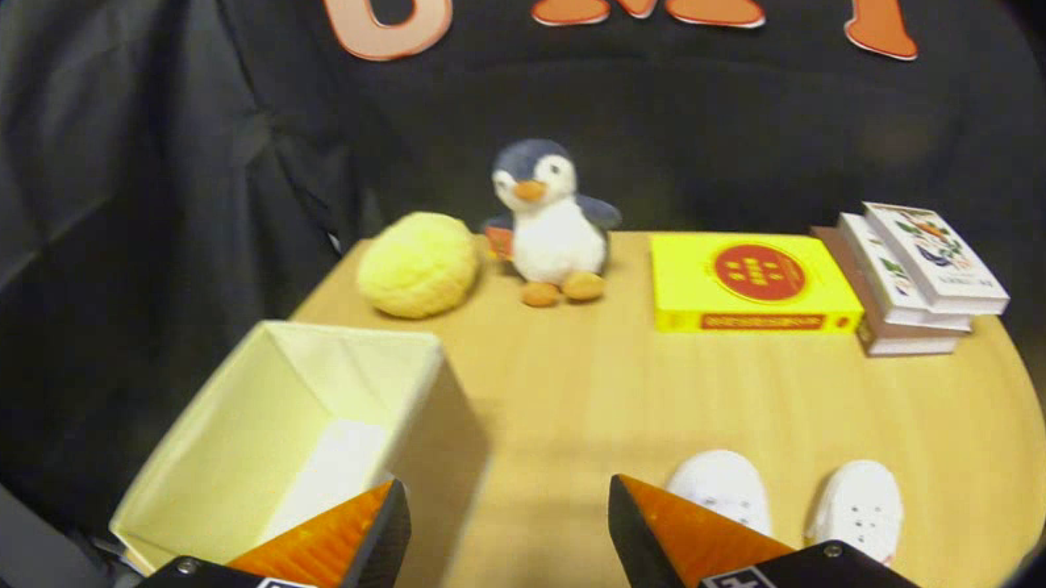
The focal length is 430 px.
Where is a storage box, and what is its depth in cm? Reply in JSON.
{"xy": [330, 409], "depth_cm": 40.2}
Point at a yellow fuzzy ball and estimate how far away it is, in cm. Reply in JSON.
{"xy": [417, 269], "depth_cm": 50.6}
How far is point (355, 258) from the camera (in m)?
0.741
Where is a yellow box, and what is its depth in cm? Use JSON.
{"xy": [740, 282], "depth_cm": 44.3}
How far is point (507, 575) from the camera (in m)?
0.275
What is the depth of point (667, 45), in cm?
48.1
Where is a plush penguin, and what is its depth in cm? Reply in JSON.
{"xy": [558, 245], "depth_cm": 49.8}
